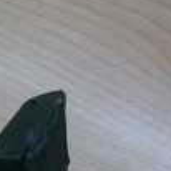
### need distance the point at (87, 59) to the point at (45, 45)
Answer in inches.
1 in

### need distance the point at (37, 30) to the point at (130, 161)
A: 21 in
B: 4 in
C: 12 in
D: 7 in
B

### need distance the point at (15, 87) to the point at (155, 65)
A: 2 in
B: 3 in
B

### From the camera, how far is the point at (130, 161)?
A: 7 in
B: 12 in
A

